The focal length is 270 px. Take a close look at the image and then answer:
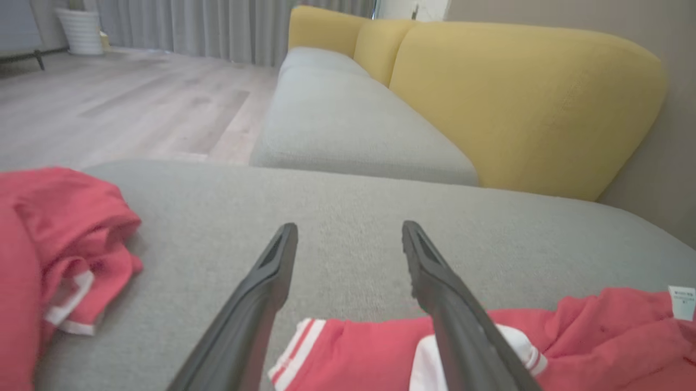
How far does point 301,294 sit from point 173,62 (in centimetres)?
335.5

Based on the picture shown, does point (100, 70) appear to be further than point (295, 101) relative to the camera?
Yes

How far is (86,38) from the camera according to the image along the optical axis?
2254 mm

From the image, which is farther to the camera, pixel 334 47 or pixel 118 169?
pixel 334 47

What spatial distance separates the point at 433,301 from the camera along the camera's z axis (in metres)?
0.079

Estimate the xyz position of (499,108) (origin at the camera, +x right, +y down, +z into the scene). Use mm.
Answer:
(392, -258, 680)

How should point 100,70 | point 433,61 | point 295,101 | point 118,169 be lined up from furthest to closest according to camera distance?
point 100,70
point 433,61
point 295,101
point 118,169

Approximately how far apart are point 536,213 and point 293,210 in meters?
0.383

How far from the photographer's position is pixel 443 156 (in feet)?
2.164

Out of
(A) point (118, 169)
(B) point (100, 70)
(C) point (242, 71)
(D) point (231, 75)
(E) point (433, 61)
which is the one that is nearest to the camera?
(A) point (118, 169)

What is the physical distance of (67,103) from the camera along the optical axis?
4.495ft

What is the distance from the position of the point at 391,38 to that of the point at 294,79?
78.1 centimetres

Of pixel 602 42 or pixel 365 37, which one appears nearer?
pixel 602 42

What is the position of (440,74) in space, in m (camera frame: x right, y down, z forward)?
(0.341, -0.495, 0.977)

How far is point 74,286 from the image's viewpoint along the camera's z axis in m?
0.177

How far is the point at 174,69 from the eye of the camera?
93.83 inches

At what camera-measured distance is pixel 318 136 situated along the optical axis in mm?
607

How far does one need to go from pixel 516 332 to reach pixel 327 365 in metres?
0.118

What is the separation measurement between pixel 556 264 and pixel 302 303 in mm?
300

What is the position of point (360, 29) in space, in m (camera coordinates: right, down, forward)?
(0.110, -1.646, 2.410)

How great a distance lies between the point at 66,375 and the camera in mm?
150

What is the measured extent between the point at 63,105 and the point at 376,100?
1.702 m

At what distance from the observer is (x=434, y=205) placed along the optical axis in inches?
15.06
